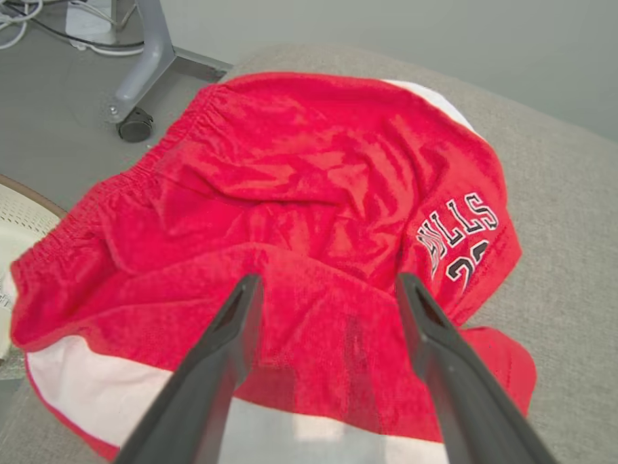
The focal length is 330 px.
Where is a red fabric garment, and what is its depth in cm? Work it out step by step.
Location: (314, 184)
Opposite edges: (91, 190), (499, 284)
Span in the image = √((499 − 91)² + (284 − 190)²) = 419 px
True span ≈ 23.4 cm
Distance from the camera = focal length × true span / span in the image = 330 × 23.4 / 419 = 18.4 cm
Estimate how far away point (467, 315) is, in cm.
18.3
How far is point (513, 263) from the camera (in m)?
0.20
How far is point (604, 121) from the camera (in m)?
0.51
